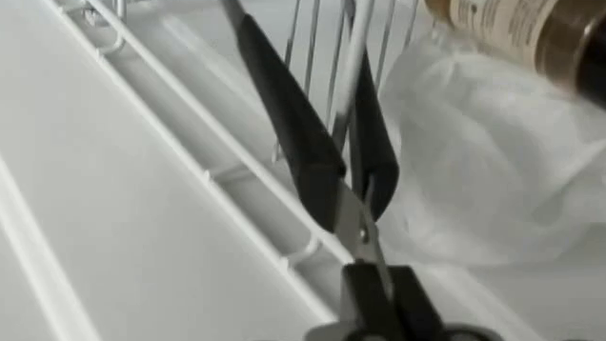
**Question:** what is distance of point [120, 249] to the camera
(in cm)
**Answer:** 26.8 cm

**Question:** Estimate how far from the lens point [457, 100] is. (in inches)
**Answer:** 11.2 in

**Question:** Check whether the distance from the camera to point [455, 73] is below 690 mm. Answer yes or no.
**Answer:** Yes

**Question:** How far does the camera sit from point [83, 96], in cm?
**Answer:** 35.8 cm

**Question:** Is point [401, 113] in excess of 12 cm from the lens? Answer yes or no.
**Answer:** Yes

